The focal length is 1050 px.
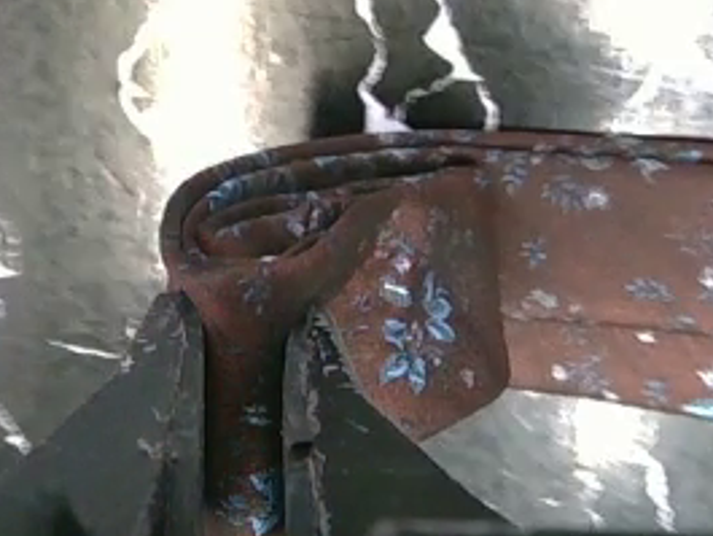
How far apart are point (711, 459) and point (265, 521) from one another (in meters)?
0.12

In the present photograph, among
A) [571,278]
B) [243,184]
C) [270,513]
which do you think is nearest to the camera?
[270,513]

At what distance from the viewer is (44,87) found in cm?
21.0

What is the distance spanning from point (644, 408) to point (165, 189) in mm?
106

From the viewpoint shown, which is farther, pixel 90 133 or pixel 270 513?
pixel 90 133

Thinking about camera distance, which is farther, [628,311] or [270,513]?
[628,311]

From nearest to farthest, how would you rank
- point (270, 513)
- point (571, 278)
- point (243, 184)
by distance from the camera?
point (270, 513), point (243, 184), point (571, 278)

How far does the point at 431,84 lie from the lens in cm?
20.3

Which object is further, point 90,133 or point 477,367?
point 90,133

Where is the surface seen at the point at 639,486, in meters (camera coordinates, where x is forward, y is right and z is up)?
(0.228, 0.059, -0.045)

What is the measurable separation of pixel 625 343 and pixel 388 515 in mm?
133

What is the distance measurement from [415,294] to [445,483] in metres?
0.07

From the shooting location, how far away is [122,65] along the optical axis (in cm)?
20.8

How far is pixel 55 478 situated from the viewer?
0.09 m

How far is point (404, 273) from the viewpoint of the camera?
0.524ft

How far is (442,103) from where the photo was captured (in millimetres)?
204

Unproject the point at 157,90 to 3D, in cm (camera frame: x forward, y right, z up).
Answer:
(20.9, -4.0, 3.6)

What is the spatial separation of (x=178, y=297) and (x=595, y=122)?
0.10 meters

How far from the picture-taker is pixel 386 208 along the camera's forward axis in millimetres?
158

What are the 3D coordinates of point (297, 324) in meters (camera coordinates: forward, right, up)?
(0.138, -0.008, -0.007)

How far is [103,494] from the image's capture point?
0.08 meters

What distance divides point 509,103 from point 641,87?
24mm

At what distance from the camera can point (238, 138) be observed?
8.28 inches
